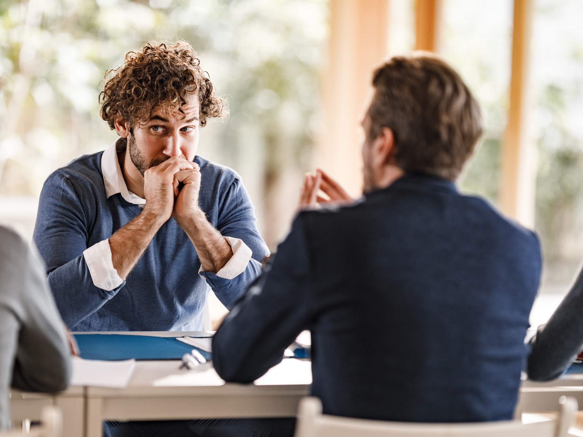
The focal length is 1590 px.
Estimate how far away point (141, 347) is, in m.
3.06
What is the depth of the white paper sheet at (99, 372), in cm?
285.6
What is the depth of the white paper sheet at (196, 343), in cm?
312.9
